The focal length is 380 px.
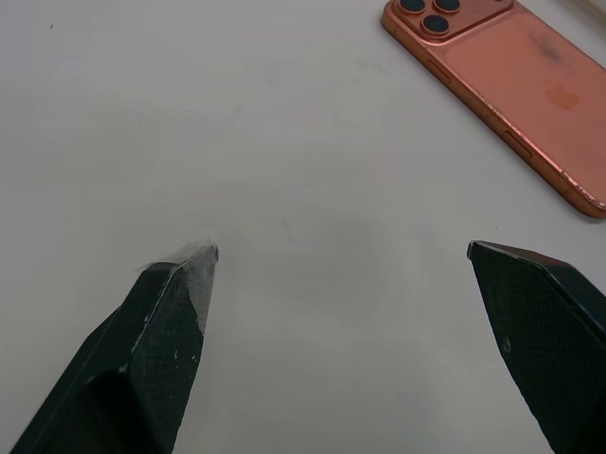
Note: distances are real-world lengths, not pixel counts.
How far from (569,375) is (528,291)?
0.056 feet

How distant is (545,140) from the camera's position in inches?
6.54

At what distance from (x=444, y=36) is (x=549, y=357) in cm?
17.0

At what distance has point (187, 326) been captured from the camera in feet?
0.254

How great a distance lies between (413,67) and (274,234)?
120 millimetres

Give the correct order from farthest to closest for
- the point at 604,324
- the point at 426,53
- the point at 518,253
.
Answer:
1. the point at 426,53
2. the point at 518,253
3. the point at 604,324

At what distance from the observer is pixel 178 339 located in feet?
0.237

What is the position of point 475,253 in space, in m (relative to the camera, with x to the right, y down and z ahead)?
(0.046, 0.007, 0.099)

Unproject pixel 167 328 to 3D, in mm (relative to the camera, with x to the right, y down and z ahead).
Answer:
(-25, 18, 68)

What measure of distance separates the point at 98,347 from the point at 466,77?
0.617 ft

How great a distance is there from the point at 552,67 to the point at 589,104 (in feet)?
0.087

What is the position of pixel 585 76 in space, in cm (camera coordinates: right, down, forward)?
(13.9, -7.5, 18.2)

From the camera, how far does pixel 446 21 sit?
0.614ft

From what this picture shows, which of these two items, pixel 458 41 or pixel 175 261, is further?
pixel 458 41

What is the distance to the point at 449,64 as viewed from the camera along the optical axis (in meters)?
0.180

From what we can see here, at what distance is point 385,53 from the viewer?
195 millimetres

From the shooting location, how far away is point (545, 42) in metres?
0.190

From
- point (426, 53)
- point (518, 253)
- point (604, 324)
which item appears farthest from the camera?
point (426, 53)

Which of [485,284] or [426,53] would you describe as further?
[426,53]

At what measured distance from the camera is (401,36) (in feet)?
0.624

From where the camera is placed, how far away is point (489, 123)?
0.172m

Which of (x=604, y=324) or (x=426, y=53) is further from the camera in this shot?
(x=426, y=53)
